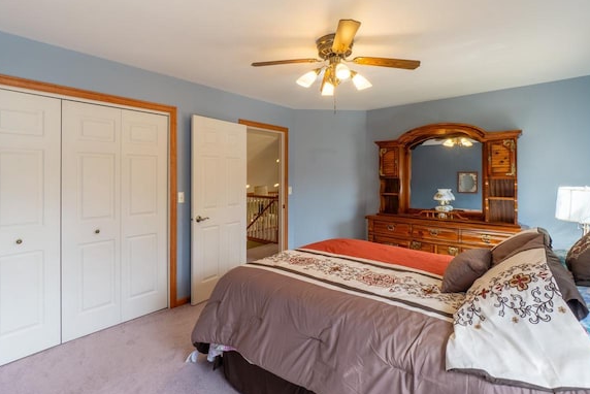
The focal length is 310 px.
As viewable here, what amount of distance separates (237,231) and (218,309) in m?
1.75

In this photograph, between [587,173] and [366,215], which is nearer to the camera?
[587,173]

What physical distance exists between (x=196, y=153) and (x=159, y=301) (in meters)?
1.53

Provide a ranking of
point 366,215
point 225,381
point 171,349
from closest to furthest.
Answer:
point 225,381
point 171,349
point 366,215

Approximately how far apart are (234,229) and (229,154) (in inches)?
34.3

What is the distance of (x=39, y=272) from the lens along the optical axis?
2331 mm

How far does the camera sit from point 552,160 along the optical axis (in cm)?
323

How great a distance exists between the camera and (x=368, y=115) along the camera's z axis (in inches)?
176

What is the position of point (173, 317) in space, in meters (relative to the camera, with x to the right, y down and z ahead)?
(-1.16, 1.14, 2.95)

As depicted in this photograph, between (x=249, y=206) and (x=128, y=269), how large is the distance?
13.0ft

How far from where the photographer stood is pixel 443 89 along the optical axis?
136 inches

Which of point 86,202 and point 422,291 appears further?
point 86,202

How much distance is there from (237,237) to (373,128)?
2427 mm

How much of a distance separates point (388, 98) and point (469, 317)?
3.18 meters

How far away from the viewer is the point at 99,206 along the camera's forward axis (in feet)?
8.67

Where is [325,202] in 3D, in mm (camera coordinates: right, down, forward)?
(440, 82, 4551)

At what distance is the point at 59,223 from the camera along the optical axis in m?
2.42

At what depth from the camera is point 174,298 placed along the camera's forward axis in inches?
125

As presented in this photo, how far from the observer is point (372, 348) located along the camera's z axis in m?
1.30

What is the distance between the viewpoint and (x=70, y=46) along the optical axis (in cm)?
238

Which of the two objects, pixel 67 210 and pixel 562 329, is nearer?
pixel 562 329

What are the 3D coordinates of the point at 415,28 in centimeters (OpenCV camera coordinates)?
(80, -112, 209)

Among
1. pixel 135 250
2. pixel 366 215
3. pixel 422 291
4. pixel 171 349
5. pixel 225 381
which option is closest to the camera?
pixel 422 291
